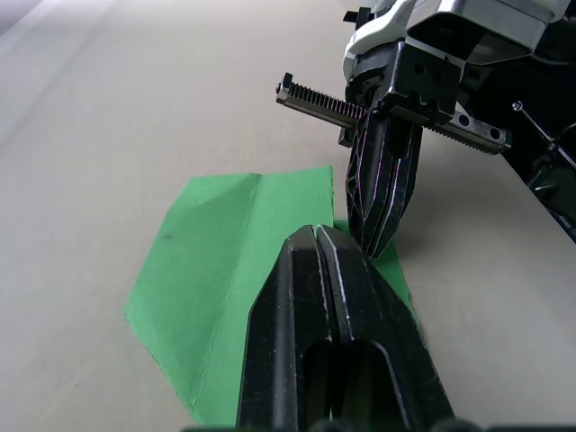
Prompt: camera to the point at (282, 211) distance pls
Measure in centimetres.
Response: 18.3

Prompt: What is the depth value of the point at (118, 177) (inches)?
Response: 7.9

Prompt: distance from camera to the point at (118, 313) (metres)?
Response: 0.144

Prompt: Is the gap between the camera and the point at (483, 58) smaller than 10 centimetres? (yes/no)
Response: No.

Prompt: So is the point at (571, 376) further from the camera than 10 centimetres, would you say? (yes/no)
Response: Yes.

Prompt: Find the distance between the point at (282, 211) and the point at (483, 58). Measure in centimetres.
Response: 11.5

